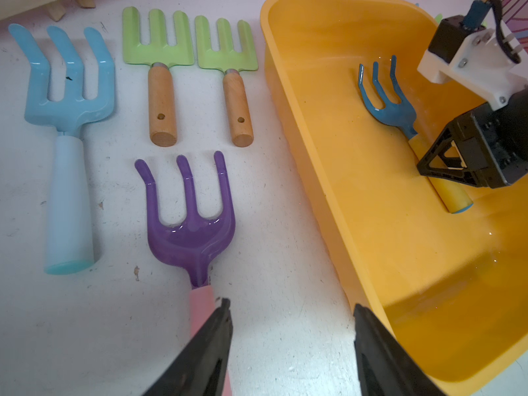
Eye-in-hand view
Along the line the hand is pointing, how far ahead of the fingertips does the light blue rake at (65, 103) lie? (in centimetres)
15.0 cm
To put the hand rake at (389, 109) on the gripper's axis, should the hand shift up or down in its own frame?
Up
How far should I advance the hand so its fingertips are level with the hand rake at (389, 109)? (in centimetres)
25.5 cm
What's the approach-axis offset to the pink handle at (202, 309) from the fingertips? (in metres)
0.049 m
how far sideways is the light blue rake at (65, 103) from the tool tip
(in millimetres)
202 mm left
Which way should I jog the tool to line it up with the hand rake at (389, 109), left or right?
Right
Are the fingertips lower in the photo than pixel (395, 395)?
No
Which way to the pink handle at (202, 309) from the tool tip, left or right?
Left
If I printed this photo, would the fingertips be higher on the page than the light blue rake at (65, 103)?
No
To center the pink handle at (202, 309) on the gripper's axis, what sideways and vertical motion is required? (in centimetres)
6.5 cm left, then 5.8 cm down
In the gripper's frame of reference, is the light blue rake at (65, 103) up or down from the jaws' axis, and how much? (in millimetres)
67 mm up
